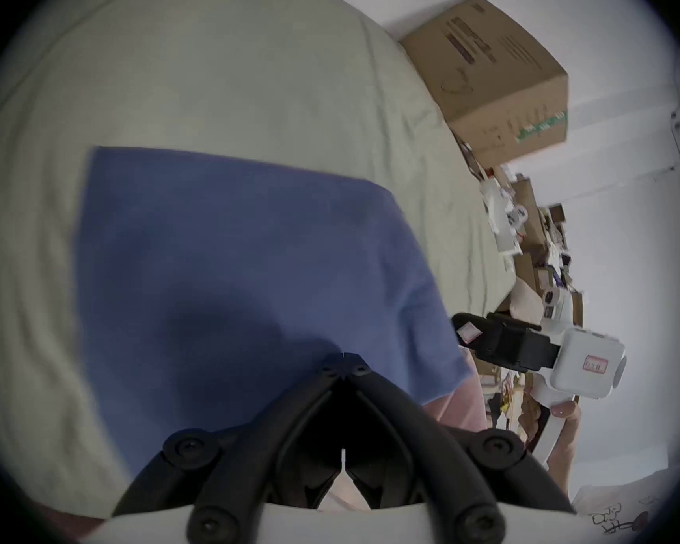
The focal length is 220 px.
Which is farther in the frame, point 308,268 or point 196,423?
point 308,268

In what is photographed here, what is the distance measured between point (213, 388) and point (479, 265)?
0.50m

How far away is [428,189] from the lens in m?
0.31

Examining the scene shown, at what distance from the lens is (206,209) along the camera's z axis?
110 millimetres

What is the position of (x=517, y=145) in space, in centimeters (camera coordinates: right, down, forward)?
(75.5, -53.2, 64.8)

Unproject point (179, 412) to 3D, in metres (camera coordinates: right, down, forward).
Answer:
(-0.084, 0.074, 0.083)

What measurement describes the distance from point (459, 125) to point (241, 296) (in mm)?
829

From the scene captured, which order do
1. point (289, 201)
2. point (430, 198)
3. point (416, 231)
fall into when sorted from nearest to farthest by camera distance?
point (289, 201), point (416, 231), point (430, 198)

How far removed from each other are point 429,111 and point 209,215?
0.60 metres

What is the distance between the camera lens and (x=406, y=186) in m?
0.27

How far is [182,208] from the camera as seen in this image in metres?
0.10

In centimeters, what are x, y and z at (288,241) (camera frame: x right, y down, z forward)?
(-3.3, -1.9, 13.9)

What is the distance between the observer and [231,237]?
11.6 centimetres

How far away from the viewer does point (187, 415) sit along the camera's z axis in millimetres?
85

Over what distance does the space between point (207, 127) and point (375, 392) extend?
7.18 inches

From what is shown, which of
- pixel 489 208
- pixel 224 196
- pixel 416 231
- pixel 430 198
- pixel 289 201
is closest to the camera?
pixel 224 196

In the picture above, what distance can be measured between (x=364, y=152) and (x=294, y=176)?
110 millimetres

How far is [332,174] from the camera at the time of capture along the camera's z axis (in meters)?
0.18

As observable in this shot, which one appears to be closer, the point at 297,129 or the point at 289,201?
the point at 289,201

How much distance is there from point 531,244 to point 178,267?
181.2cm

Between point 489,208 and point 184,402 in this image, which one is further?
point 489,208

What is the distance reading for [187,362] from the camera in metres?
0.09

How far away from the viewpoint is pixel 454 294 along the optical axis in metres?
0.31
